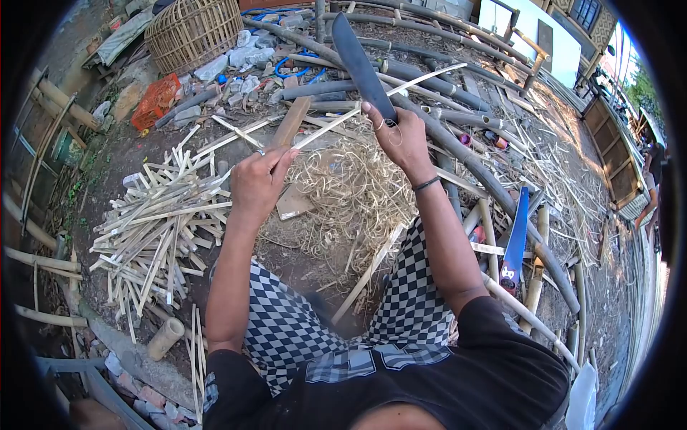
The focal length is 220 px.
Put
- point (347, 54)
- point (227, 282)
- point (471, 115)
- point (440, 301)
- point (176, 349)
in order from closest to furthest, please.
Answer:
1. point (347, 54)
2. point (227, 282)
3. point (440, 301)
4. point (176, 349)
5. point (471, 115)

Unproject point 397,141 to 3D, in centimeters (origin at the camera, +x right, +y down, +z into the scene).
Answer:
(8.6, -10.7, 31.3)

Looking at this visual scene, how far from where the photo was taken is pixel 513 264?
0.691 meters

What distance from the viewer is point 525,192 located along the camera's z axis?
2.188ft

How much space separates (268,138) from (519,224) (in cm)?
114.5

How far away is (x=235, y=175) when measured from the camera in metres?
0.292

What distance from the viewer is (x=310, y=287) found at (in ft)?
2.321

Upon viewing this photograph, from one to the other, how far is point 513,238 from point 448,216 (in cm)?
65.3

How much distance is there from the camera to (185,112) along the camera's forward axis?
962mm

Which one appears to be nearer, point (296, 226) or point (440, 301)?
point (440, 301)

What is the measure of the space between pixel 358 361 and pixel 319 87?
1.137 m

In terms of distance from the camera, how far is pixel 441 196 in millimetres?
326

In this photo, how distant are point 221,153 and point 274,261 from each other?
56.0cm

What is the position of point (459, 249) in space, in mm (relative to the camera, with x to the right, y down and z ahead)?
(198, 62, 325)

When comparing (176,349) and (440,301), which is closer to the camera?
(440,301)

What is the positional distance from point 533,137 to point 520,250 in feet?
3.060

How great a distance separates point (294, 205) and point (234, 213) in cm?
48.1

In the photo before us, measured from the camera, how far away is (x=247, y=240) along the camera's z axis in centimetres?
30.5

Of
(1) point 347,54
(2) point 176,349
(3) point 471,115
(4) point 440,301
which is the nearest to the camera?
(1) point 347,54

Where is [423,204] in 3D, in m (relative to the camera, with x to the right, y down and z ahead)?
(0.134, -0.011, 0.339)

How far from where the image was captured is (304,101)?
2.915 feet

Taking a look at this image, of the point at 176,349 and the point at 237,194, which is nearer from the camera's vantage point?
the point at 237,194

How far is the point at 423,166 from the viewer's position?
0.318 meters
